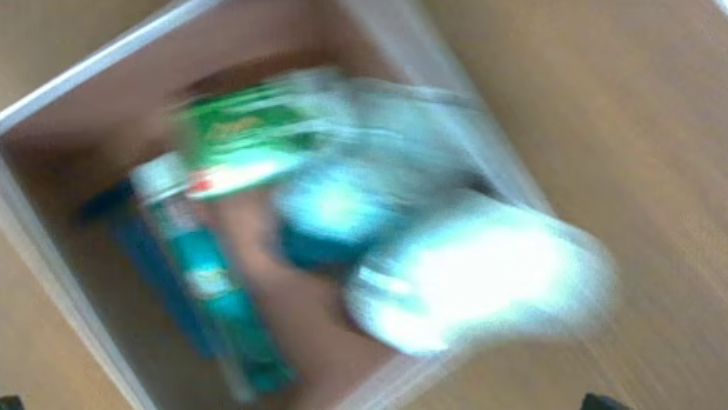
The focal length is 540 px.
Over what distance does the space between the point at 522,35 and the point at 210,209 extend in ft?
0.77

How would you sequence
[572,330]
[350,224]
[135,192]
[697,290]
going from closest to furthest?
[350,224]
[135,192]
[572,330]
[697,290]

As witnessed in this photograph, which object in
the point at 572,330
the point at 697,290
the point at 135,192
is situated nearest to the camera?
the point at 135,192

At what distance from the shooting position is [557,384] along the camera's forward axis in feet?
1.14

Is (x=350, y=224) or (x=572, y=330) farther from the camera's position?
(x=572, y=330)

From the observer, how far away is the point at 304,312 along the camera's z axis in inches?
12.36

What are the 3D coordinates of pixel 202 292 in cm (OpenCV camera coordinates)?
(-8.9, 4.8, 28.8)

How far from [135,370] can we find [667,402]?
32.8 centimetres

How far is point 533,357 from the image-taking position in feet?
1.14

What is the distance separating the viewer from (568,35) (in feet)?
1.26

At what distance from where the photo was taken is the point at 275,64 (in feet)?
1.05

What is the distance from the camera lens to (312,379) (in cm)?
30.7

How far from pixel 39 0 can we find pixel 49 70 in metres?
0.04

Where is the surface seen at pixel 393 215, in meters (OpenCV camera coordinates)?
(0.010, 0.004, 0.195)

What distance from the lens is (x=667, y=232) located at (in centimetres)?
38.0

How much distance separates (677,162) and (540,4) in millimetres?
139

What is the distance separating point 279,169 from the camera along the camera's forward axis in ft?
0.98

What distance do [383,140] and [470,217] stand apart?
0.04 metres

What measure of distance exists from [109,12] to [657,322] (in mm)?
396

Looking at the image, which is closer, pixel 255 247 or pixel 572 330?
pixel 255 247

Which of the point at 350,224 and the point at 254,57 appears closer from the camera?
the point at 350,224

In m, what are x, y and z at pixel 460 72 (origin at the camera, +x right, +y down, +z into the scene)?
(0.061, -0.085, 0.364)

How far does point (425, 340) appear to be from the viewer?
22.8cm
